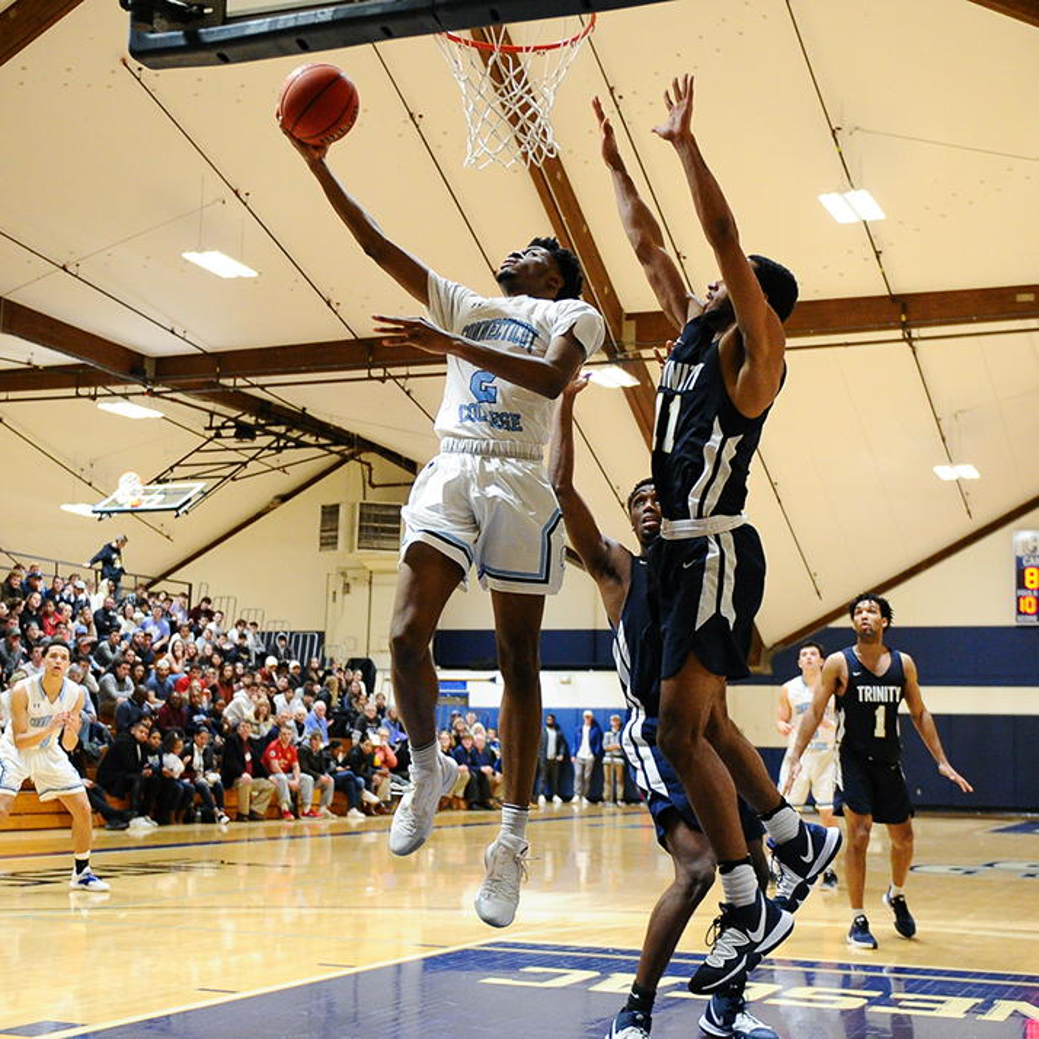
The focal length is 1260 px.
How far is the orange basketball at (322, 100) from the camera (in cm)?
413.7
